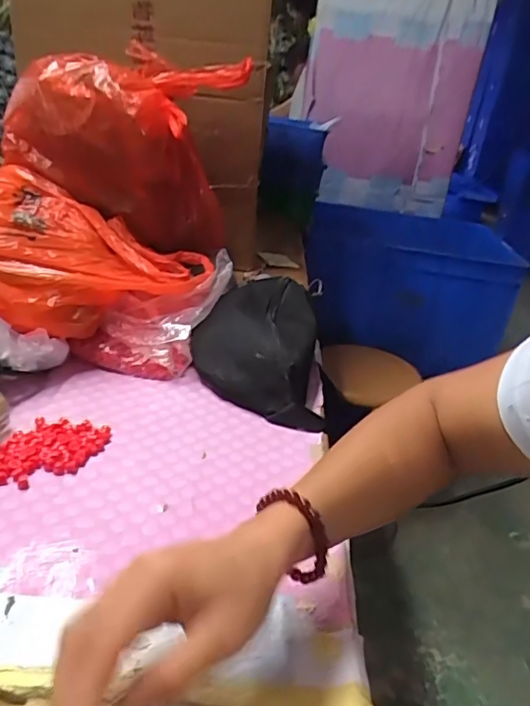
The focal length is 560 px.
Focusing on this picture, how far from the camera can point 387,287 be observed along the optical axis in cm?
162.9

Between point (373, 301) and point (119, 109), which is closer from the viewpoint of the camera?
point (119, 109)

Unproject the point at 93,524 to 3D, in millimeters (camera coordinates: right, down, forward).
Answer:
(-130, 129, 422)

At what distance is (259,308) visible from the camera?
715 millimetres

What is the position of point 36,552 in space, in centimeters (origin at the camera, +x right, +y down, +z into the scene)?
(-15.9, 13.9, 38.7)

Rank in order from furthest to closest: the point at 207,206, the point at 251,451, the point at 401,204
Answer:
the point at 401,204
the point at 207,206
the point at 251,451

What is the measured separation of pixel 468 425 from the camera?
0.38 meters

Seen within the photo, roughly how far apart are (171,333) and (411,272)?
3.810ft

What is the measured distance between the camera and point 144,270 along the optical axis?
2.287 feet

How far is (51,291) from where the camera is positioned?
23.80 inches

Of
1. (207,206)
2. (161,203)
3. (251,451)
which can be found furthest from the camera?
(207,206)

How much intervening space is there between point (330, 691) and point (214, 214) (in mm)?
761

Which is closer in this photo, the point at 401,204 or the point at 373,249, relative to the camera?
the point at 373,249

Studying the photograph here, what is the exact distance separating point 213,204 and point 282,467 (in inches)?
21.83

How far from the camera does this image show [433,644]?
126.4 centimetres

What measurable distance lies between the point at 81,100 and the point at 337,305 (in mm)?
933

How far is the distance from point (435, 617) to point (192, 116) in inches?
48.63

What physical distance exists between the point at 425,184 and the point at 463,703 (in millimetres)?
1930

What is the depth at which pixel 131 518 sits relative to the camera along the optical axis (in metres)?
0.43

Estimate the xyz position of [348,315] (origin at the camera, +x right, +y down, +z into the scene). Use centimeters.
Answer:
(23.7, -10.4, 157.9)

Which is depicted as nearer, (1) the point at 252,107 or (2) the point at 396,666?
(1) the point at 252,107

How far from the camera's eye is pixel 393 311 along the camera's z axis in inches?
64.61

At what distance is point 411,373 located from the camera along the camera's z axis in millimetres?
1611
